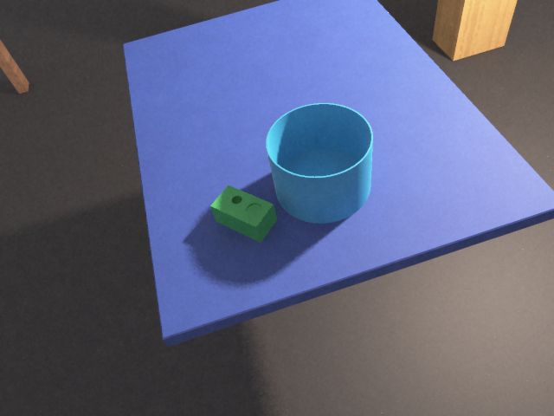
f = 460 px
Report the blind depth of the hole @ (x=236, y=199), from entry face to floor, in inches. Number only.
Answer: 0.4
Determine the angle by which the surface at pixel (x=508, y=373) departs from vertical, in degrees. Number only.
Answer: 90
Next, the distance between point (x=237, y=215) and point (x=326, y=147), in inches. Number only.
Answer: 8.7
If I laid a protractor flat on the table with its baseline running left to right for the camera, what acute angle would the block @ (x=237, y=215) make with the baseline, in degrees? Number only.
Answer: 32
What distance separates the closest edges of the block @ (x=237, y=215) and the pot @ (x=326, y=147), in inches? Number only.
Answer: 0.9
